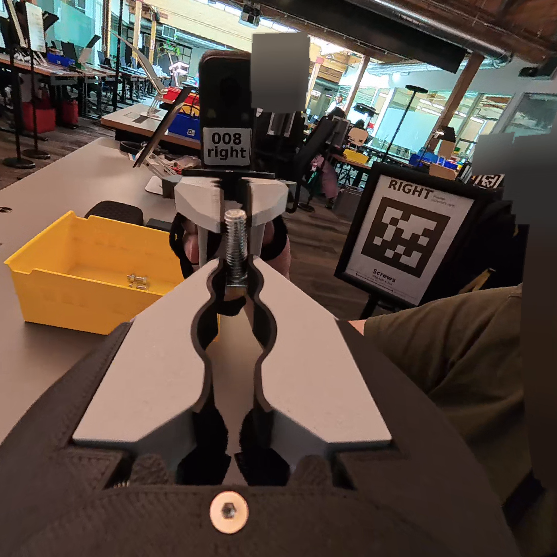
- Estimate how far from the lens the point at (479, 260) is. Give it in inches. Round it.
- 43 inches
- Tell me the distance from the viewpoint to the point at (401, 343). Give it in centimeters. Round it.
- 44 centimeters
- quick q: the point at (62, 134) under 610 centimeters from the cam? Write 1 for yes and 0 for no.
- 1
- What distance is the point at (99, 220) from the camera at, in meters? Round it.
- 0.55 meters
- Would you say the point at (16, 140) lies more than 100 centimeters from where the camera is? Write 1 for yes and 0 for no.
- 1
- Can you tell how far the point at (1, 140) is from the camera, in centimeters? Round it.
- 309 centimeters
